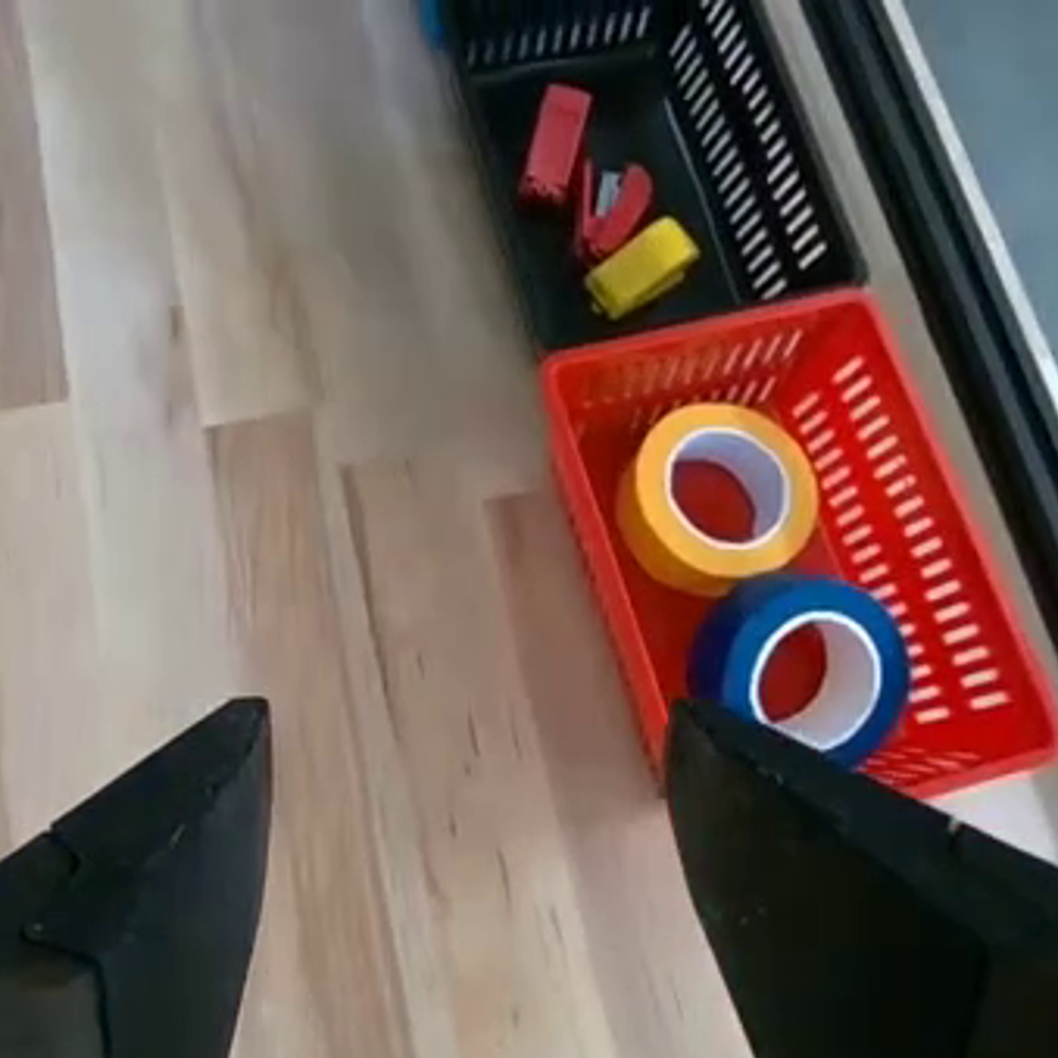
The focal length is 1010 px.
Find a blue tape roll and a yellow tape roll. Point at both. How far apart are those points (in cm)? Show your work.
Blue tape roll: at (788, 603), depth ≈ 30.0 cm
Yellow tape roll: at (725, 435), depth ≈ 33.7 cm
Difference across the image ≈ 5.5 cm
Depth difference = 33.7 − 30.0 = 3.7 cm
Straight-line distance = √(difference across the image² + depth difference²) = √(5.5² + 3.7²) = 6.6 cm
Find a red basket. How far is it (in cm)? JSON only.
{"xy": [794, 360], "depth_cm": 34.2}
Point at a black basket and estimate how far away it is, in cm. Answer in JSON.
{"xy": [697, 113], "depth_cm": 38.8}
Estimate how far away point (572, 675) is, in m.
0.34
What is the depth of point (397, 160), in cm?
39.4
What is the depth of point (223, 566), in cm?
34.4
